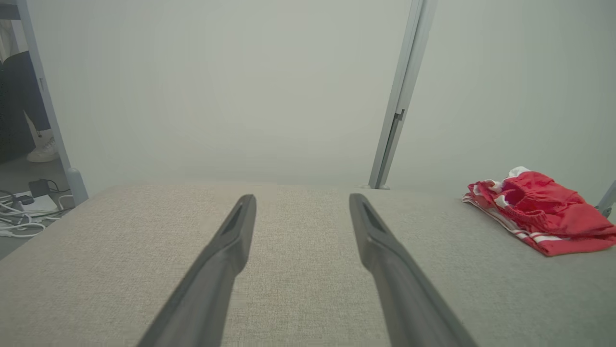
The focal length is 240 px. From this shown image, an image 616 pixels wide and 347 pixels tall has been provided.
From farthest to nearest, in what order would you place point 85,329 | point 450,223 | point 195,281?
point 450,223 → point 85,329 → point 195,281

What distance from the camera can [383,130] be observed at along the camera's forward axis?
71.6 centimetres

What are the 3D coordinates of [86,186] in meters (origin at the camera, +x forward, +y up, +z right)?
(0.710, -0.008, -0.690)

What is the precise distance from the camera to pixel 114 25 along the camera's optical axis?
52.4cm

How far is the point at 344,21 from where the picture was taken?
1.922 ft

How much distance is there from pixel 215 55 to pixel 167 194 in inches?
15.36

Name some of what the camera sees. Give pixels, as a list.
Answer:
- white shoe (44, 153)

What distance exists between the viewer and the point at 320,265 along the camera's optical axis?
266mm

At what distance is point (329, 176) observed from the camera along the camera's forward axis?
2.480 ft

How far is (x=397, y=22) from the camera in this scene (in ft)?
1.972

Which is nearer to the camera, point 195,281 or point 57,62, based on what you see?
point 195,281

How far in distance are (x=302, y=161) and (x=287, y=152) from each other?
5.3cm

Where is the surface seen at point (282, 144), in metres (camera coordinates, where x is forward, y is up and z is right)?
(0.699, 0.118, -0.076)

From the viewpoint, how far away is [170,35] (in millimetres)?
551

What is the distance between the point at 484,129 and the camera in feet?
2.421

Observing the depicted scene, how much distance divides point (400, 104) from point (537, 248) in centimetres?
49.7

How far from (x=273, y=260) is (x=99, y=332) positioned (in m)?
0.161

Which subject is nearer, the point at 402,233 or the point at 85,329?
the point at 85,329
